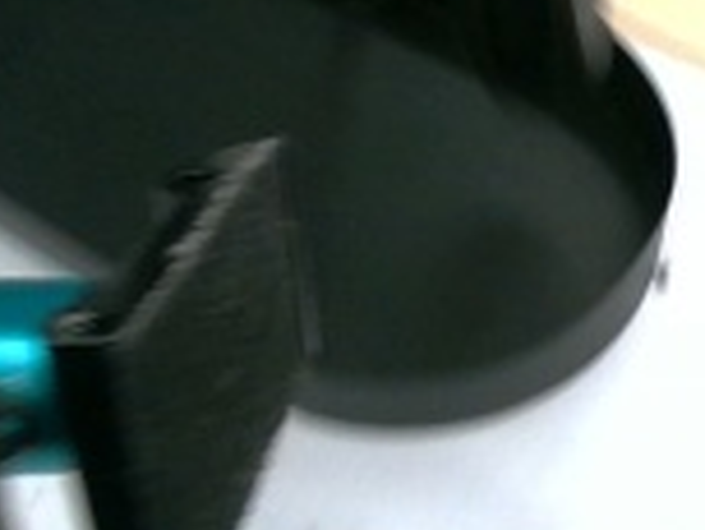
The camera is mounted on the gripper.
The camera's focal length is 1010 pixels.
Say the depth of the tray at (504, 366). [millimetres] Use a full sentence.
From where the picture was taken, the tray at (504, 366) is about 244mm away.
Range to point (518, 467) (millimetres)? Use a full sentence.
In camera coordinates, point (518, 467) has a depth of 259mm.
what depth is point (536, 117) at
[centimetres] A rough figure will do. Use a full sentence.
The camera is separated from point (536, 117) by 33cm.
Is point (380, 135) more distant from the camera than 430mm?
No
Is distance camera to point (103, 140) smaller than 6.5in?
No
